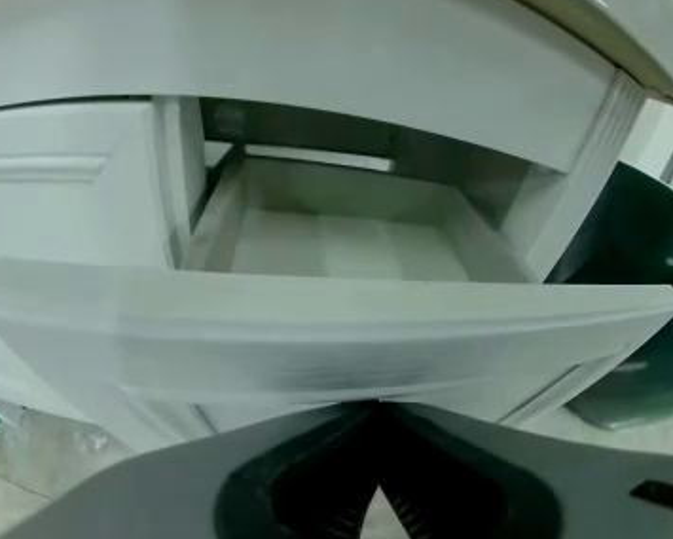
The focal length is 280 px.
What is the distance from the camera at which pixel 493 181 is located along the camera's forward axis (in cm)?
26.1

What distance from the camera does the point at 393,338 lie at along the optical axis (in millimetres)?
80

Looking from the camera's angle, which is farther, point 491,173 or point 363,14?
point 491,173

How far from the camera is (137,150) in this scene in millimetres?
145

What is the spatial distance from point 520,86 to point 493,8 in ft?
0.163

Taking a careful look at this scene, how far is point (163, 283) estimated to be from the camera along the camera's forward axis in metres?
0.080

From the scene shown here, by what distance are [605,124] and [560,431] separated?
1014mm

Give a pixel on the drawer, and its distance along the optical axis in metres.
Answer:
[336,333], 0.078 metres

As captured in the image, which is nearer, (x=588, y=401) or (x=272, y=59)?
(x=272, y=59)

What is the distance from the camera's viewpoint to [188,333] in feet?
0.242

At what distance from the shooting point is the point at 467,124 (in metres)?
0.151

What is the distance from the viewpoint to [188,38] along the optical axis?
111 millimetres

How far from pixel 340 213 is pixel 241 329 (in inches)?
9.97

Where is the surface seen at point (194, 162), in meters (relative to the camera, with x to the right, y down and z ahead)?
(-0.099, -0.072, 0.182)

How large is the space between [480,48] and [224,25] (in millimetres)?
133

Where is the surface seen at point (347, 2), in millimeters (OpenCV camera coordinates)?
(2, -127, 106)

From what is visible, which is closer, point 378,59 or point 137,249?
point 378,59

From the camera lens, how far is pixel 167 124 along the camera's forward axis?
14.4 cm
